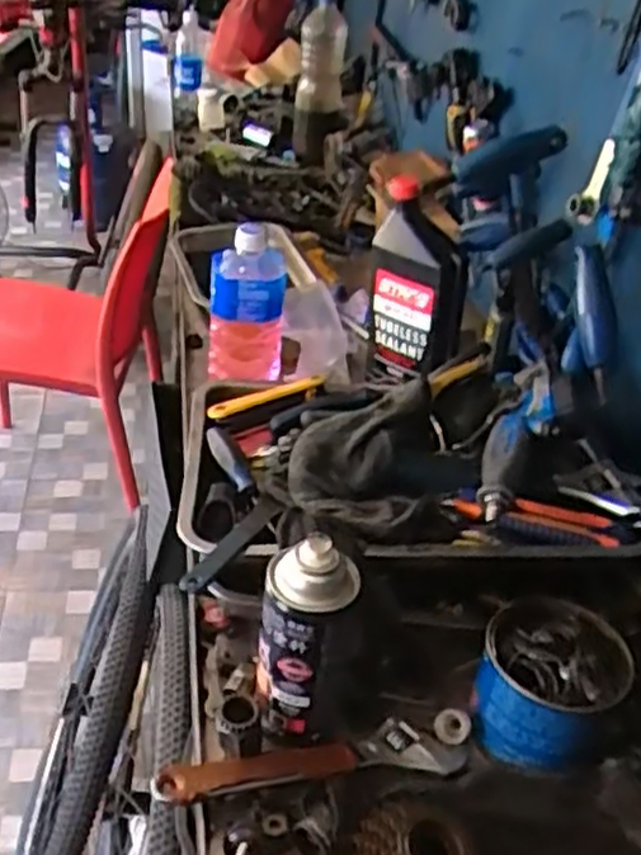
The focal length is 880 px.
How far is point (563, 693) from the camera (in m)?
0.611
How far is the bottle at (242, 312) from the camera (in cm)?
98.4
